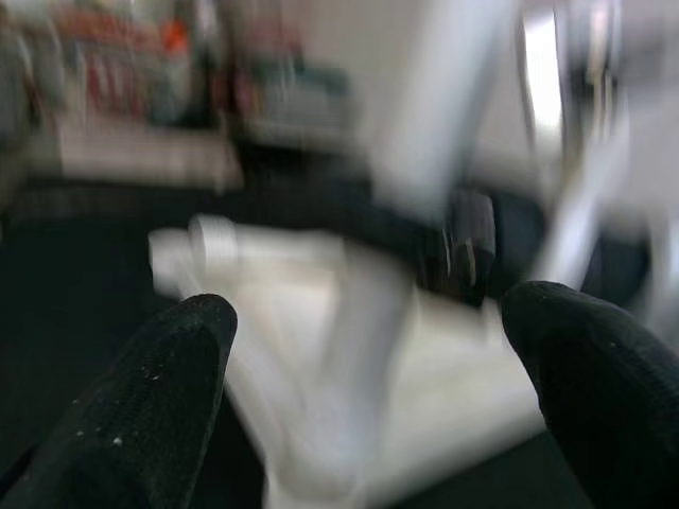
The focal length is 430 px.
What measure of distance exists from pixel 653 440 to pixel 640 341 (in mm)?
15

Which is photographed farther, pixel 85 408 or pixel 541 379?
pixel 541 379

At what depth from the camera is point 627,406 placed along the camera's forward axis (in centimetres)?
6.4

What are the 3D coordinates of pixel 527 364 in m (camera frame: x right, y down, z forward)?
(0.039, 0.023, 0.091)

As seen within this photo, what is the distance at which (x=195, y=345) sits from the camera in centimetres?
7.8

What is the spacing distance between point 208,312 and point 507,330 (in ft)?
0.219

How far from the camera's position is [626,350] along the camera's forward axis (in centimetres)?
6.6

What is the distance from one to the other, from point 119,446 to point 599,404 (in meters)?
0.072

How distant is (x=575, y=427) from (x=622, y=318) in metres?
0.021

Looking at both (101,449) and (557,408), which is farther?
(557,408)

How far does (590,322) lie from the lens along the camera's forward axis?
0.242 feet

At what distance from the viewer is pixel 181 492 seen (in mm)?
70

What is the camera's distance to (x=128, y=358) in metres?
0.068

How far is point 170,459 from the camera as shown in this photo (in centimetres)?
6.6

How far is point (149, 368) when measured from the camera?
6.6 centimetres

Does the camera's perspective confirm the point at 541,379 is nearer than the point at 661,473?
No

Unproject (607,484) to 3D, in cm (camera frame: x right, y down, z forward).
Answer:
(4.2, 3.6, 6.7)

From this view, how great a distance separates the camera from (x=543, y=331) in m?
0.084

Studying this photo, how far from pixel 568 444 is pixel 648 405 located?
0.074 ft

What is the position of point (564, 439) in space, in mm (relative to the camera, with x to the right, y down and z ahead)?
(41, 34, 79)
